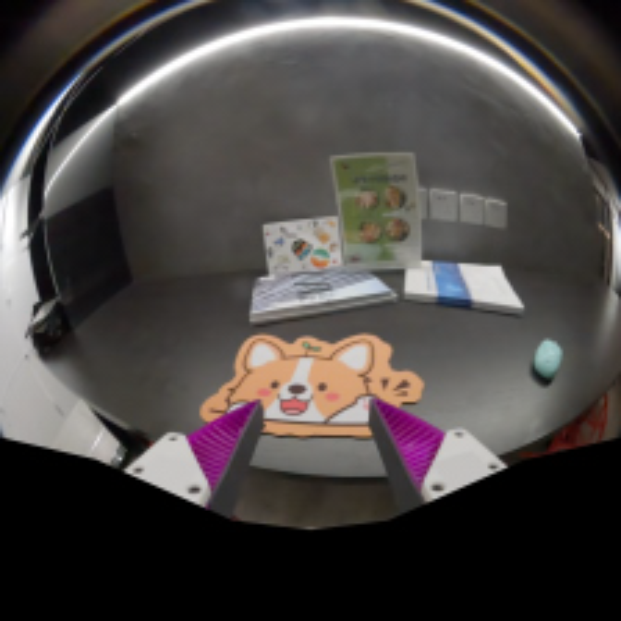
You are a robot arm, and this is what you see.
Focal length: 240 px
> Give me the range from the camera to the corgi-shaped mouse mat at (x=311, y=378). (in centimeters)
The depth is 31.7 centimeters.
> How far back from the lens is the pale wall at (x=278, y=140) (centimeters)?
About 56.0 centimeters from the camera.
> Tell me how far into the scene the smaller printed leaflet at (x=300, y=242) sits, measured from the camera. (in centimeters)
Estimated at 66.0 centimeters.
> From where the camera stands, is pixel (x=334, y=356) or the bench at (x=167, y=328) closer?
Pixel (x=334, y=356) is nearer the lens.
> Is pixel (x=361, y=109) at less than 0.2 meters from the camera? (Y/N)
N
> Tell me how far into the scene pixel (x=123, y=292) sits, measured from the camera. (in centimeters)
76.9 centimeters or so.
